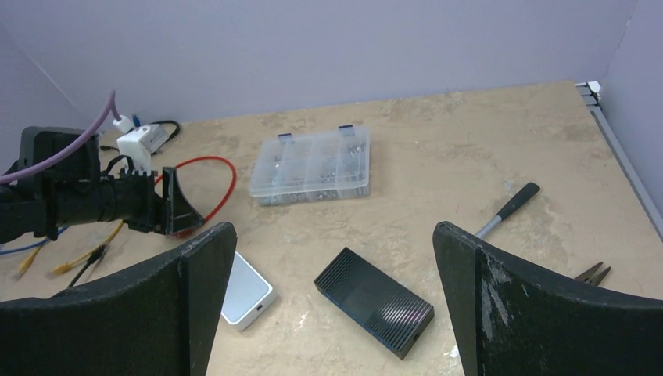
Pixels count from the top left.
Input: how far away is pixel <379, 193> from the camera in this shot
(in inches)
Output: 21.6
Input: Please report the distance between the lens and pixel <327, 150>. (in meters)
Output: 0.584
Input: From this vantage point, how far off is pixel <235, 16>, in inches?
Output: 24.7
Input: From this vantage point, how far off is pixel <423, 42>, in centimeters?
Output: 61.5
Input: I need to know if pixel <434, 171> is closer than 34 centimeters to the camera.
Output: no
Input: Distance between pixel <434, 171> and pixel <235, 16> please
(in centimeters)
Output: 46.2
